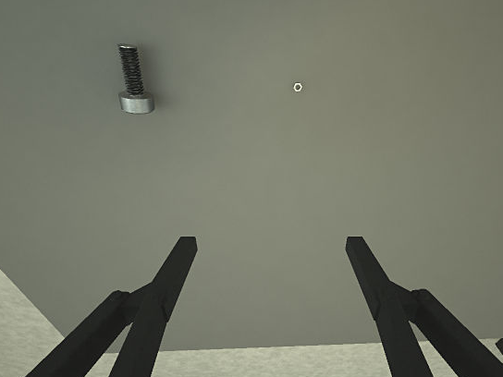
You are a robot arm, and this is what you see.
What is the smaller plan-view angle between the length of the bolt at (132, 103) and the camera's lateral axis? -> 85 deg
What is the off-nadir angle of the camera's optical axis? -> 33 deg
